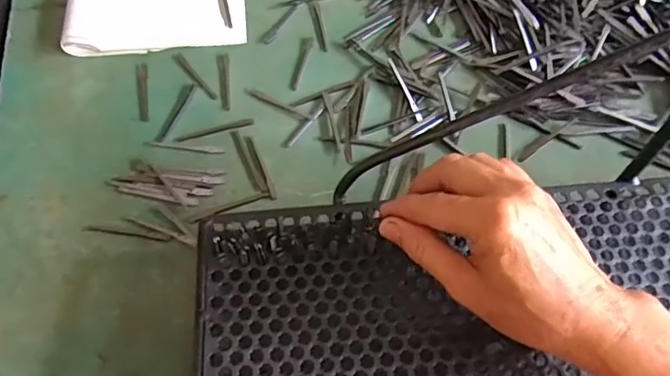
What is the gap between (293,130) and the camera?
0.481 metres

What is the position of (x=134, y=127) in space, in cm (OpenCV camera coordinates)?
(-17.7, -5.3, 48.2)

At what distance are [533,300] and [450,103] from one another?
26.7 centimetres

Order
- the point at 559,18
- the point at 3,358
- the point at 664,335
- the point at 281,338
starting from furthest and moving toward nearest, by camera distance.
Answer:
the point at 559,18 > the point at 3,358 > the point at 281,338 > the point at 664,335

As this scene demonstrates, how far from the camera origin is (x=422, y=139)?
0.324m

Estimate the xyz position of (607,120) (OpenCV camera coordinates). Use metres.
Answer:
(0.242, -0.060, 0.483)

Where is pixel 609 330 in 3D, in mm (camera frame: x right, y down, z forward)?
(129, 67, 255)

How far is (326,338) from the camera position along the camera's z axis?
32.4cm

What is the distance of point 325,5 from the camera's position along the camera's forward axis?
1.834ft

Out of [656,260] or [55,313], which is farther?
[55,313]

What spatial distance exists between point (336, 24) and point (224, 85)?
5.17 inches

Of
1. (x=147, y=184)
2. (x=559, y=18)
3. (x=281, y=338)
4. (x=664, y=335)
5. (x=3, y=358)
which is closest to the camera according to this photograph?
(x=664, y=335)

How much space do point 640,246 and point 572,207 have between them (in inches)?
1.89

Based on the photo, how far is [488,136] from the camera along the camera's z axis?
0.475m

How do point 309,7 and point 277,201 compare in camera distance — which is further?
point 309,7

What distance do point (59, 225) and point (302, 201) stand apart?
0.643ft

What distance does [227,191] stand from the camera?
0.451 metres

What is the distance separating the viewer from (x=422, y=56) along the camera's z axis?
530 mm

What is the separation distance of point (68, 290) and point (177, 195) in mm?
106

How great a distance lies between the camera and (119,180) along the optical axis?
455 mm

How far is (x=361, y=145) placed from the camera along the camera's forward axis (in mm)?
471

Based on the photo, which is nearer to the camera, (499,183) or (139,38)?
(499,183)

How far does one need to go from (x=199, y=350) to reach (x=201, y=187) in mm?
166
